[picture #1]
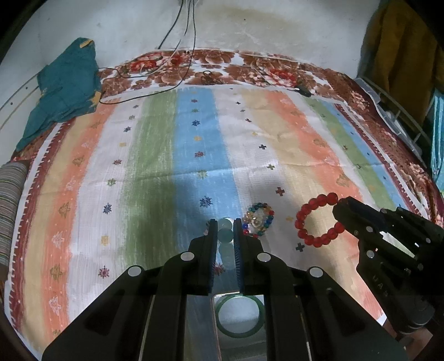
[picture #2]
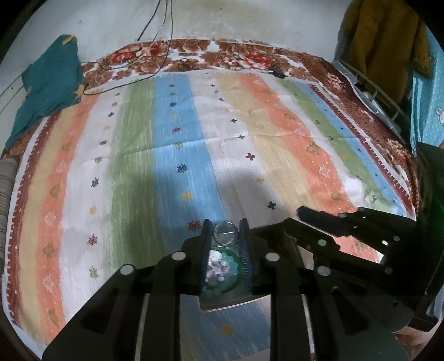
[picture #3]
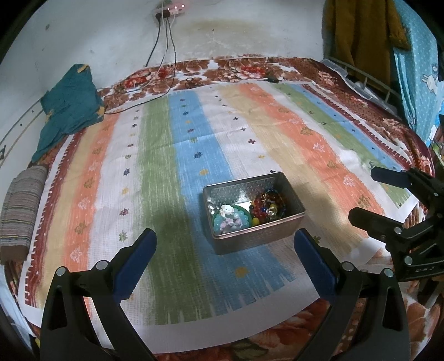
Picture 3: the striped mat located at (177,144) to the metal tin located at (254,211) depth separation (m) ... 0.13
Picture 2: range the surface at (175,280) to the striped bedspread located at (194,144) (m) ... 0.32
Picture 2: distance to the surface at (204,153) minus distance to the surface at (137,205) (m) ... 0.08
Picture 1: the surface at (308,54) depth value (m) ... 0.71
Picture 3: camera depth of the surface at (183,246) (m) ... 0.26
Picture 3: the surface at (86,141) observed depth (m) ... 0.47
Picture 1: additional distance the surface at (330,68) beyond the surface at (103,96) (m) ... 0.27
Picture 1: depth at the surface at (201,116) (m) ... 0.43
